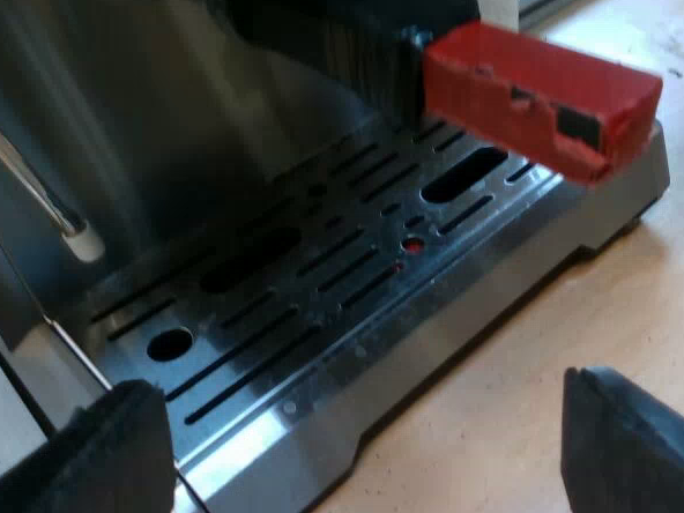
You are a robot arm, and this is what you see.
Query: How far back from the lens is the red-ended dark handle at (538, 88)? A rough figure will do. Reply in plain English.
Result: Roughly 136 millimetres.
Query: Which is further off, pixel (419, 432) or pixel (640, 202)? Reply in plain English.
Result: Pixel (640, 202) is further.
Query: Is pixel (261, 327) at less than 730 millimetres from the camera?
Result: yes
